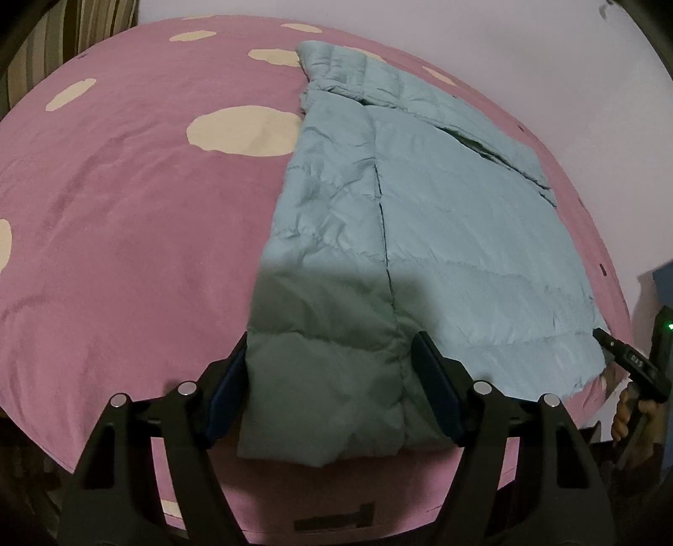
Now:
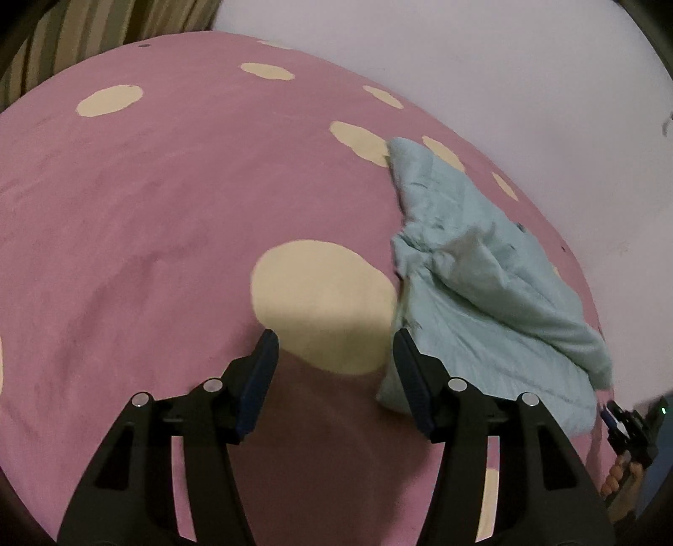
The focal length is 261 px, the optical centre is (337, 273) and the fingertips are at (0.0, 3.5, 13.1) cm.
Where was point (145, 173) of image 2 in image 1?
[111, 110]
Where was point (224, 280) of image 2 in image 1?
[169, 133]
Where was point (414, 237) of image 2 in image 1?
[312, 87]
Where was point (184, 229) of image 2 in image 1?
[142, 121]
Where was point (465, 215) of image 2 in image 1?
[367, 76]
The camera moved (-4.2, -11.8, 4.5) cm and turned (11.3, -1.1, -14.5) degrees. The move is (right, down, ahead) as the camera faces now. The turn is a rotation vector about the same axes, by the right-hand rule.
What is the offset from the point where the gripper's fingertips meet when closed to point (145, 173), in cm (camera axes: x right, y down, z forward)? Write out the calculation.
In image 1: (111, 110)
Lens distortion: too large to triangulate
Estimated depth ≈ 14.7 cm
Right of the camera ≈ -14.5 cm
Down from the camera ≈ -7.6 cm
From the fingertips = (right, down, depth) − fingertips = (-14.5, -7.6, 14.7) − (0.0, 3.5, 13.1) = (-14.5, -11.1, 1.6) cm
Would closing now pinch that exact spot? no
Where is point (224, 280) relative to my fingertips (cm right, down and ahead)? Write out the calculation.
In image 1: (169, 133)
Lens distortion: too large to triangulate
Estimated depth ≈ 13.7 cm
Right of the camera ≈ -6.3 cm
Down from the camera ≈ 0.4 cm
From the fingertips = (right, down, depth) − fingertips = (-6.3, 0.4, 13.7) − (0.0, 3.5, 13.1) = (-6.3, -3.1, 0.6) cm
Would closing now pinch that exact spot? no
